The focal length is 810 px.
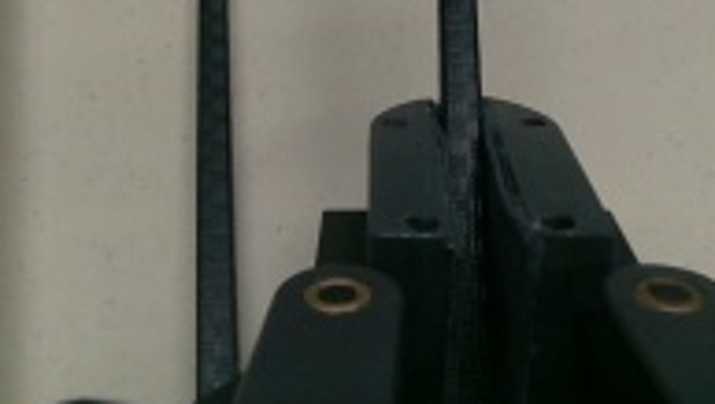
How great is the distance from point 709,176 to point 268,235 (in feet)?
0.23

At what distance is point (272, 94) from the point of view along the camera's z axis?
128 millimetres

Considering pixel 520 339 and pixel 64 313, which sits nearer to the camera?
pixel 520 339

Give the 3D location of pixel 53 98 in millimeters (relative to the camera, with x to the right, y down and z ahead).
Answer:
(-47, -16, 125)

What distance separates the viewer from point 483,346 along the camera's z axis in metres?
0.08

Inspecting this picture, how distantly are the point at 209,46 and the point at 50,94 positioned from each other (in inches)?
1.01

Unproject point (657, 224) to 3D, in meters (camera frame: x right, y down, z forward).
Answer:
(0.045, 0.003, 0.121)

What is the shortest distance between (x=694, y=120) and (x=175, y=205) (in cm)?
8.3

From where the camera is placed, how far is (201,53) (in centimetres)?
13.0

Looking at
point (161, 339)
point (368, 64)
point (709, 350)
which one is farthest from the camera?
point (368, 64)

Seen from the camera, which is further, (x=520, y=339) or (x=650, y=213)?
(x=650, y=213)

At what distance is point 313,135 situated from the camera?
124 millimetres

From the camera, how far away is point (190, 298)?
111 millimetres

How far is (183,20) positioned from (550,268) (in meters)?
0.09

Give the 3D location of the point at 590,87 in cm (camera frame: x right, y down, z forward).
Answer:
(3.9, -1.9, 13.1)

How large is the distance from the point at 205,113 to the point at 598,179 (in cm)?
6.1

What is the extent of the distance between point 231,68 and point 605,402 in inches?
3.27

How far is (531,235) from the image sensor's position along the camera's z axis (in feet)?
0.23

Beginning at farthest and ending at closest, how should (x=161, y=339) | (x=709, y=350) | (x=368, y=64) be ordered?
(x=368, y=64)
(x=161, y=339)
(x=709, y=350)

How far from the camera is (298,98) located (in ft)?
0.42

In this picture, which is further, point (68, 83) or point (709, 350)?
point (68, 83)

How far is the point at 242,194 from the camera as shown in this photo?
0.390ft

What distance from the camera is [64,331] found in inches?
4.26
